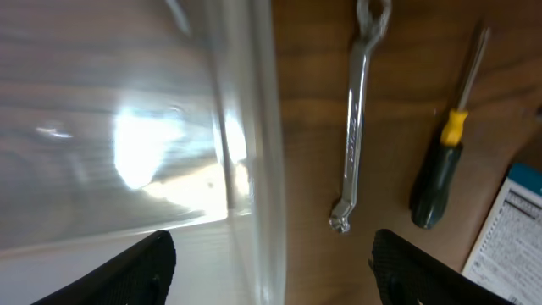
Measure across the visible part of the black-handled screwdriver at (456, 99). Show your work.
Physical span ≈ 14.7 cm
Endpoints: (420, 227), (478, 23)
Span in pixels = √((478 − 420)² + (227 − 23)²) = 212 px
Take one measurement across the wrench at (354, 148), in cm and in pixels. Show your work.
Physical span ≈ 15.0 cm
Endpoints: (344, 232), (372, 17)
Span in pixels = √((372 − 344)² + (232 − 17)²) = 217 px
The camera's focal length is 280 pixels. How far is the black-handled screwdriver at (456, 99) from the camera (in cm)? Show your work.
Distance from the camera = focal length × physical span ÷ span in pixels = 280 × 14.7 ÷ 212 = 19.4 cm
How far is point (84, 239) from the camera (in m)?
0.18
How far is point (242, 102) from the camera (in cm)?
15.9
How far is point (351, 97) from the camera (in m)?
0.17
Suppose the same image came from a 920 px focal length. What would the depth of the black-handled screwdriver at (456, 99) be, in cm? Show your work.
Distance from the camera = focal length × physical span ÷ span in pixels = 920 × 14.7 ÷ 212 = 63.8 cm
